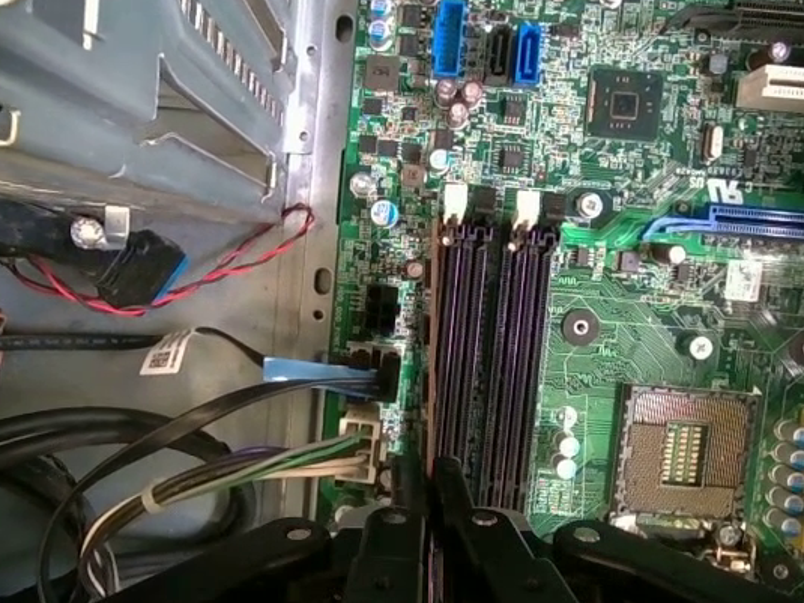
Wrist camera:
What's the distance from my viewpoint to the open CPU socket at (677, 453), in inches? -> About 7.6 inches.
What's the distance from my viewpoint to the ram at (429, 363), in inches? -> About 7.2 inches.
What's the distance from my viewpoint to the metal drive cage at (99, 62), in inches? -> About 2.7 inches.
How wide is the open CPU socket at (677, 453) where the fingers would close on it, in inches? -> Maybe 1.7 inches.
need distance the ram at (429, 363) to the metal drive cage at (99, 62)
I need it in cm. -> roughly 13.3 centimetres
